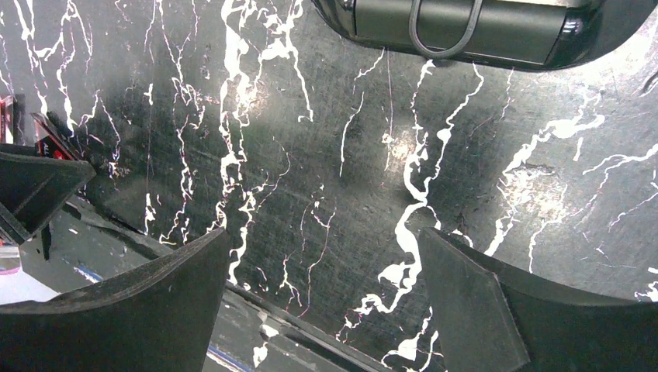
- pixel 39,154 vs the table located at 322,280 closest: The table located at 322,280.
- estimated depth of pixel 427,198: 7.9 inches.
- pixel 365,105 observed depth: 7.7 inches.
